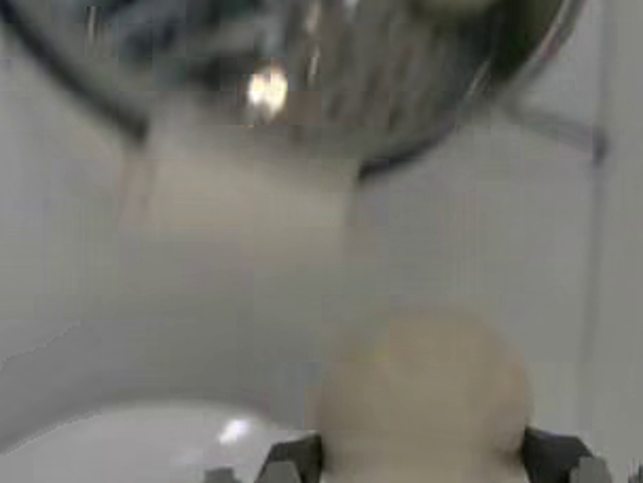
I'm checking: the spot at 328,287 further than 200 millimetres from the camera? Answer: Yes.
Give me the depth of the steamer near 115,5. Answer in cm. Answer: About 33.1 centimetres.
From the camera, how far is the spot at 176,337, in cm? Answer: About 45.9 centimetres.
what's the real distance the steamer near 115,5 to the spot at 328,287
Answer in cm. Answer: About 23.8 centimetres.
